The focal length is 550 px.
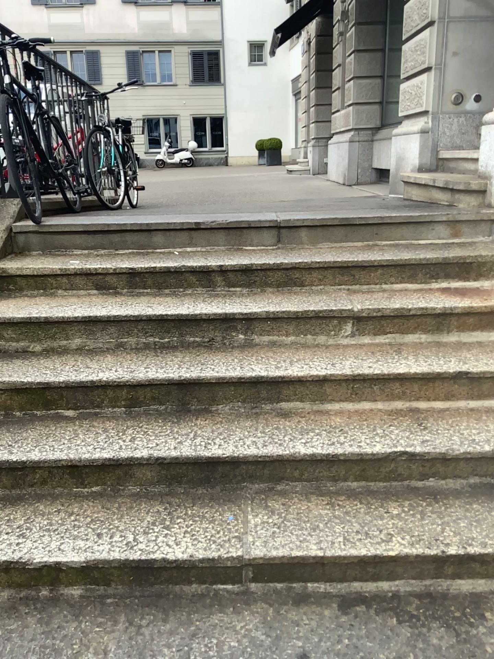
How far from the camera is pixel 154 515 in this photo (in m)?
1.94

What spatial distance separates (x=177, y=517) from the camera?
192 cm

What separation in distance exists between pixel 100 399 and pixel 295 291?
3.64 ft

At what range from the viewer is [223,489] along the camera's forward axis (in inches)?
80.5

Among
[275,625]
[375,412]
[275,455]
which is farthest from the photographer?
[375,412]

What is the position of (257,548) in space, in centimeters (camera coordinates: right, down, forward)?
(4, 74, 179)

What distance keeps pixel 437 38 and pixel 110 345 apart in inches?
140

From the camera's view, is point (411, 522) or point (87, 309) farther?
point (87, 309)

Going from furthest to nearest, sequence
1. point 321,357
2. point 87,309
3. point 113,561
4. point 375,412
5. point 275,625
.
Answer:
point 87,309 > point 321,357 > point 375,412 > point 113,561 > point 275,625

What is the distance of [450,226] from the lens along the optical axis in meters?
3.10

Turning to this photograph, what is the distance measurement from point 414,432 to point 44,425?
1.50 metres

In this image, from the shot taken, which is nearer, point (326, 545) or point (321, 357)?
point (326, 545)

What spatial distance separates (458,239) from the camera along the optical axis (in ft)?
9.77

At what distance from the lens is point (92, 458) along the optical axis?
2102 millimetres

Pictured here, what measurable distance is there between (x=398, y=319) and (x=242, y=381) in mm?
865

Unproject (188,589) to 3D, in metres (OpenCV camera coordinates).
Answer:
(-0.19, 0.89, 1.82)

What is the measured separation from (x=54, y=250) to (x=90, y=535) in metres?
1.81

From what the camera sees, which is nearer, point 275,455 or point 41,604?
point 41,604

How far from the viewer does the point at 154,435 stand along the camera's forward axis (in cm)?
218

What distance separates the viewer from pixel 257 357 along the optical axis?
2.43 meters

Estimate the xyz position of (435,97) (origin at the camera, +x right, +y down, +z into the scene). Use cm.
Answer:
(148, -176, 429)

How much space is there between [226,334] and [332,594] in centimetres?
124

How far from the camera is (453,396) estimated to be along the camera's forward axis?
228 cm
